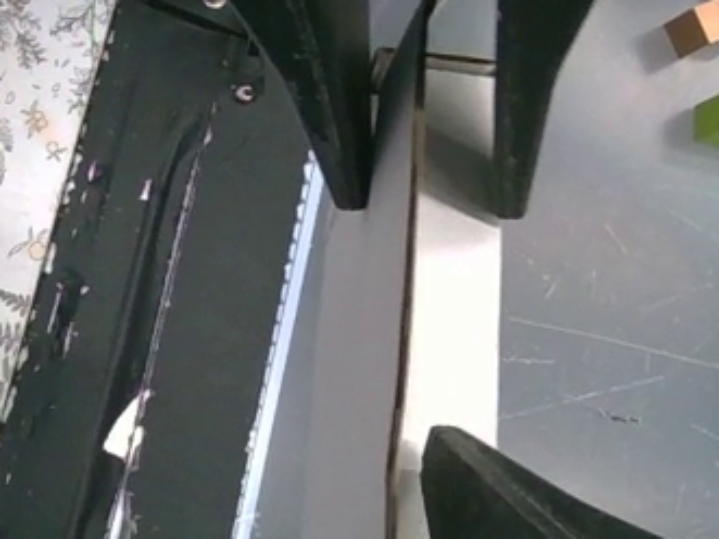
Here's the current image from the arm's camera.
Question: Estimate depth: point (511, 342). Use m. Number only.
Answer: 0.544

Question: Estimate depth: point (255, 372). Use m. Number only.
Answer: 0.463

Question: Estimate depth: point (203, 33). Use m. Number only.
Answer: 0.488

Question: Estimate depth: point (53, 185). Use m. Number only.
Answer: 0.435

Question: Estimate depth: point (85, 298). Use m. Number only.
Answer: 0.430

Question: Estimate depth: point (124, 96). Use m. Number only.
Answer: 0.461

